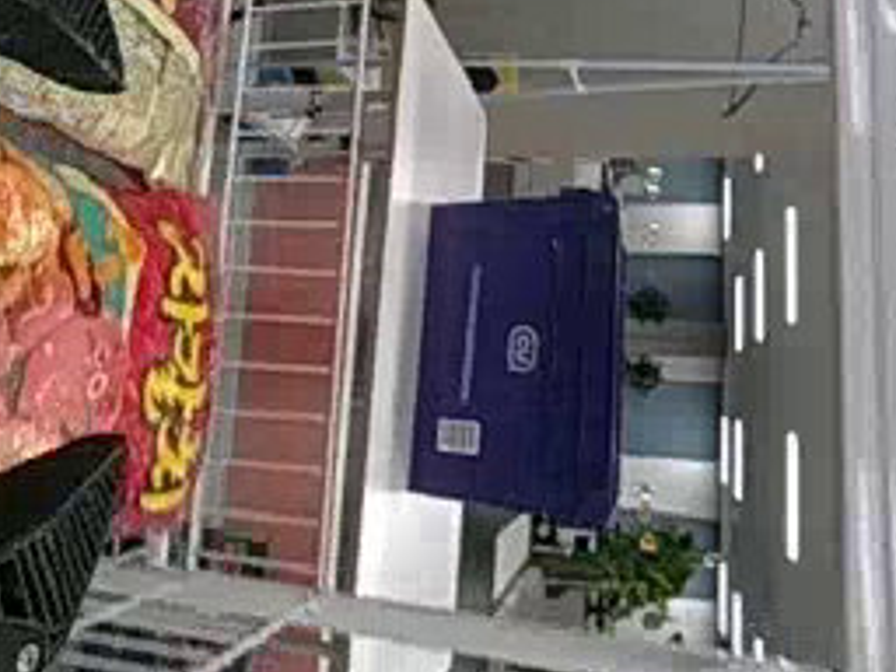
Does the width of the purple box exceed 25 inches? Answer yes or no. no
Estimate the physical length of the purple box from the picture. Use inches. No need to be exact. Don't use digits. nineteen inches
Depth reading at the purple box, in inches? No need to be exact. Don't use digits. forty-seven inches
